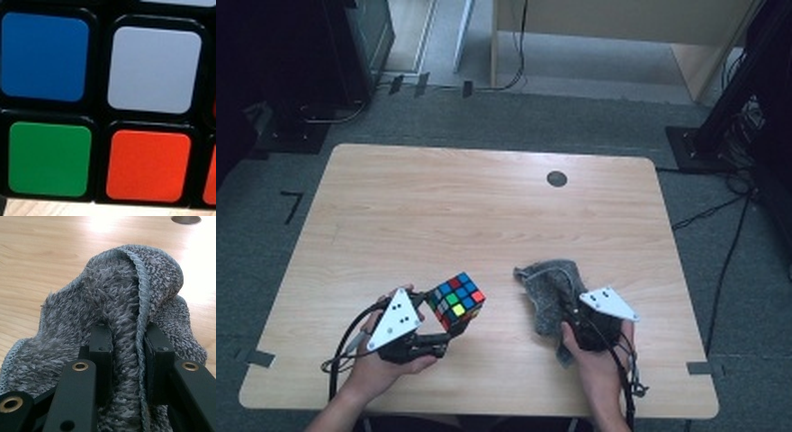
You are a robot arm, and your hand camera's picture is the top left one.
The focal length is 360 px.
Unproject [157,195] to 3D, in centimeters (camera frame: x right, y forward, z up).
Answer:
(1.1, 8.5, -2.0)

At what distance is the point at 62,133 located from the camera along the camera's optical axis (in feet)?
0.256

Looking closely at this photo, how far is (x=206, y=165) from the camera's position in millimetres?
82

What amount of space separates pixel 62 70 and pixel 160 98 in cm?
2.1

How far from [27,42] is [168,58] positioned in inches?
1.13

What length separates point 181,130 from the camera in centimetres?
7.9

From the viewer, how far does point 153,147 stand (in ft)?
0.262

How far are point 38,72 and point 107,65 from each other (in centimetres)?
1.4

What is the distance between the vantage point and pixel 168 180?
83 mm

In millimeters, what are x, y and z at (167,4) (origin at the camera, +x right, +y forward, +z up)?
(11, 69, 20)

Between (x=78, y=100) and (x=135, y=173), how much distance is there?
21mm

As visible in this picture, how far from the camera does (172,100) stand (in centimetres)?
7.7

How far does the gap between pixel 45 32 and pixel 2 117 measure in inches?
0.82

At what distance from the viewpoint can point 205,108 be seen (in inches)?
3.06

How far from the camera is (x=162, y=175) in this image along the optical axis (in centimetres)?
8.3

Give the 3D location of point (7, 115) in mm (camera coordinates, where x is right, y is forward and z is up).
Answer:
(-21, 77, -1)

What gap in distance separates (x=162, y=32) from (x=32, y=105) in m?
0.031

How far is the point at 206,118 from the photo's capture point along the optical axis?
7.9 centimetres
